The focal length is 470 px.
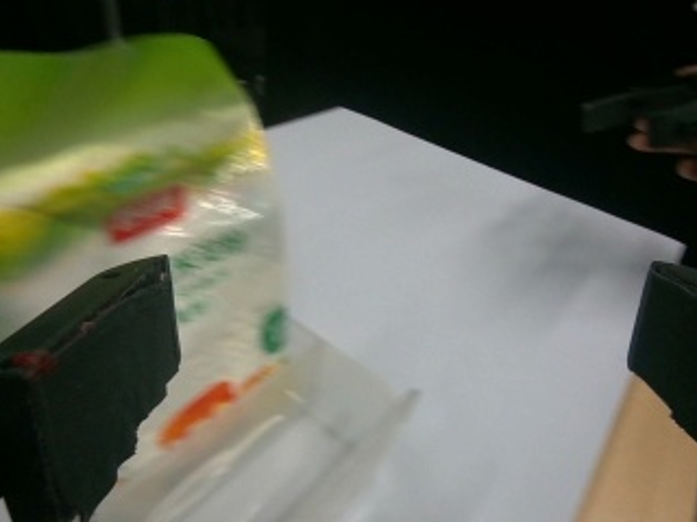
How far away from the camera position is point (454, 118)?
1.22 meters

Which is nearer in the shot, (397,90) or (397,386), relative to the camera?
(397,386)

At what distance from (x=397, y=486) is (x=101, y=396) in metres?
0.23

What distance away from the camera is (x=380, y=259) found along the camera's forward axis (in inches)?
17.09

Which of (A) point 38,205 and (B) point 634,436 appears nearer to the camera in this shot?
(A) point 38,205

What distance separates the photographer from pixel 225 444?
0.833ft

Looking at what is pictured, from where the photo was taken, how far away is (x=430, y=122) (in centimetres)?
129.8

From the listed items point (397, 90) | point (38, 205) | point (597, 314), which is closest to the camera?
point (38, 205)

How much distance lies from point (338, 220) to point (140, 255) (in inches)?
12.05

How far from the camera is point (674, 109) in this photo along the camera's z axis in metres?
0.32

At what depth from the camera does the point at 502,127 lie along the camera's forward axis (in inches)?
43.39

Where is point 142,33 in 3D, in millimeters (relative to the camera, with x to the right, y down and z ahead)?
(-926, -1027, 2141)

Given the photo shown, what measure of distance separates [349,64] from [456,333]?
1.35 m

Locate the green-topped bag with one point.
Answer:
(114, 205)

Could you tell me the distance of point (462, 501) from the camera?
258 millimetres

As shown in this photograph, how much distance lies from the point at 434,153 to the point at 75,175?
1.814ft

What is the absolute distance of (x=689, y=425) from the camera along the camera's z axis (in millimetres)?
77

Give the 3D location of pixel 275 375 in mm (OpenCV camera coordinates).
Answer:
(-39, 62, 258)
